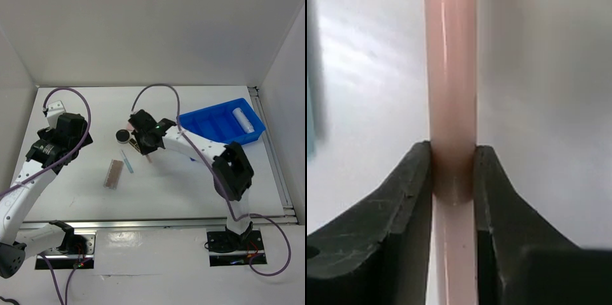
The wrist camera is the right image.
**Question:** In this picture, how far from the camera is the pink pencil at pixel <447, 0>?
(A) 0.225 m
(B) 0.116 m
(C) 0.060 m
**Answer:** B

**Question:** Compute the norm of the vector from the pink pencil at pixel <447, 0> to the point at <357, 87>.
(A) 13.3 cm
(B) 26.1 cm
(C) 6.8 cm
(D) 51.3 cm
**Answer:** C

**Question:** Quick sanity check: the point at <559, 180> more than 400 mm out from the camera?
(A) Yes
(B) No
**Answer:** B

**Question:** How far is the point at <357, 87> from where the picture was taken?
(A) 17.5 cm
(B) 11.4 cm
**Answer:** A

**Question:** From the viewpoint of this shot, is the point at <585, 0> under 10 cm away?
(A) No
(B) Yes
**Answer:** A

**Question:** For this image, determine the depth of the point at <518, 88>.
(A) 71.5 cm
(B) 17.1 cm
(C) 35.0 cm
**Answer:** B

